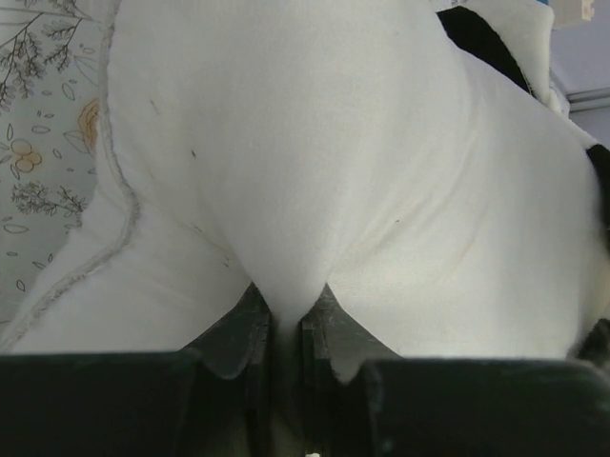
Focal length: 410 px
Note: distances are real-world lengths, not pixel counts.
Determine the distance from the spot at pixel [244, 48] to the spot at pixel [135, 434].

about 126 mm

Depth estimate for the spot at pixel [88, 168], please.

about 246 mm

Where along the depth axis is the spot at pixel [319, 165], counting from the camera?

about 129 mm

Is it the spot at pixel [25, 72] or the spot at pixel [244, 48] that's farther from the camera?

the spot at pixel [25, 72]

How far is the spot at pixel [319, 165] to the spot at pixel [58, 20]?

about 206 mm

